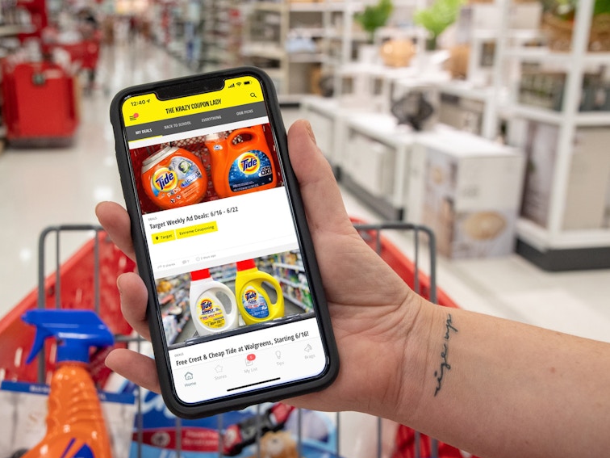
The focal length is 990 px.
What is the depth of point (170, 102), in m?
0.438
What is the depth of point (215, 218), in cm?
43.3
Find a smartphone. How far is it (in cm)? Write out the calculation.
Pixel: (222, 241)
Opposite edges: (185, 79), (256, 401)
Apparent size = sqrt((256 - 185)^2 + (401 - 79)^2) = 330 px
Physical size ≈ 14.4 cm
Distance = focal length * physical size / apparent size = 990 * 14.4 / 330 = 43.2 cm
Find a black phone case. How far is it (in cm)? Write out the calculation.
Pixel: (152, 283)
Opposite edges: (183, 79), (258, 401)
Apparent size = sqrt((258 - 183)^2 + (401 - 79)^2) = 331 px
Physical size ≈ 14.3 cm
Distance = focal length * physical size / apparent size = 990 * 14.3 / 331 = 42.8 cm
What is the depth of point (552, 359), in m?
0.409
